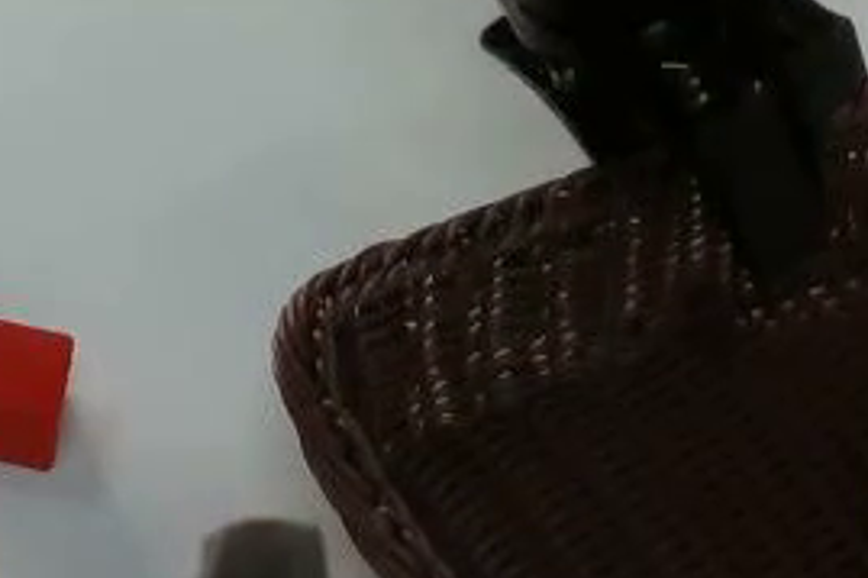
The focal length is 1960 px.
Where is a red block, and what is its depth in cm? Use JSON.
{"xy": [17, 366], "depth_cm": 56.8}
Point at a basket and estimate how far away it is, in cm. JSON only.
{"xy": [611, 463], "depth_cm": 60.0}
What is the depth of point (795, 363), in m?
0.638
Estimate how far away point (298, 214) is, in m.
0.660
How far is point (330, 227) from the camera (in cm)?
65.8
